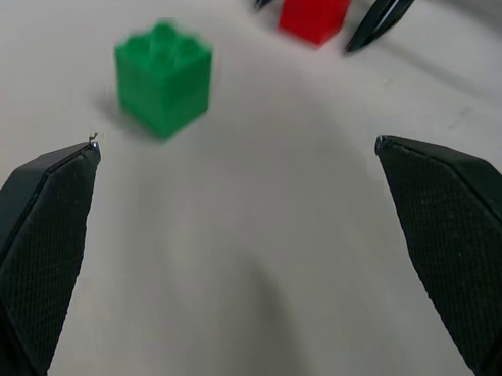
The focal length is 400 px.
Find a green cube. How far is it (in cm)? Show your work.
Pixel: (164, 62)
Endpoints: (163, 20), (163, 137)
Apparent size = 137 − 20 = 117 px
True size ≈ 5.1 cm
Depth = focal length × true size ÷ apparent size = 400 × 5.1 ÷ 117 = 17.4 cm
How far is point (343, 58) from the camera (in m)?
0.242
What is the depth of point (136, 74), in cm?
17.1
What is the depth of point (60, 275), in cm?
7.5
